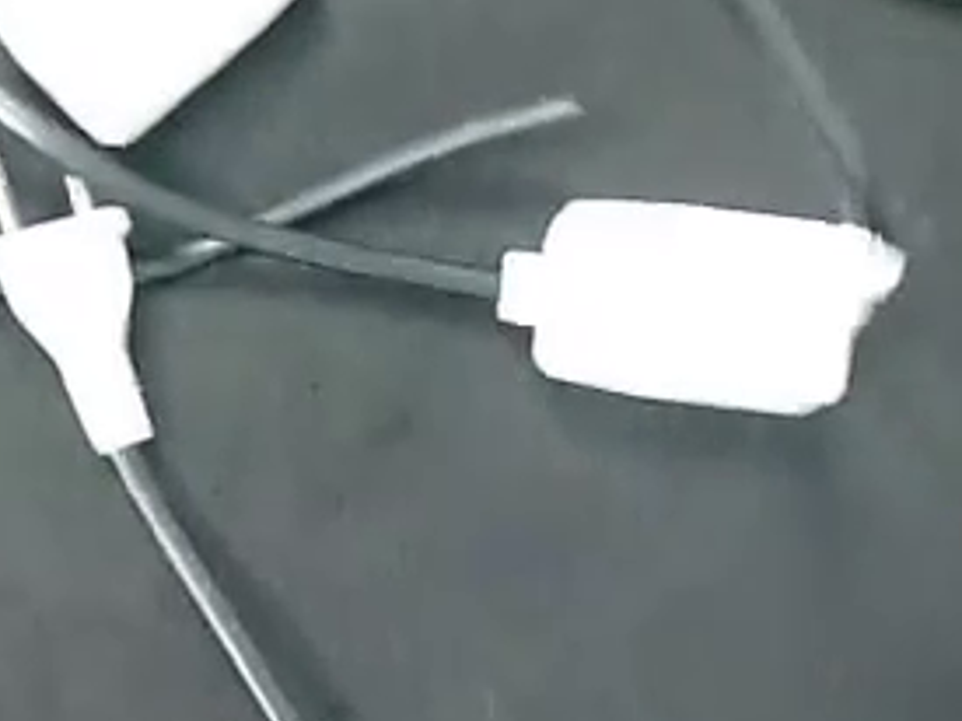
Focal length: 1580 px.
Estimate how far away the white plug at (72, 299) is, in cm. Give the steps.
True span ≈ 2.2 cm
Opposite edges: (7, 306), (135, 293)
Apparent span = √((135 − 7)² + (306 − 293)²) = 129 px
Depth = focal length × true span ÷ apparent span = 1580 × 2.2 ÷ 129 = 26.9 cm
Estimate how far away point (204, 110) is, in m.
0.279
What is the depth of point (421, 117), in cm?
28.2
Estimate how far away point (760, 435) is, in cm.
28.6
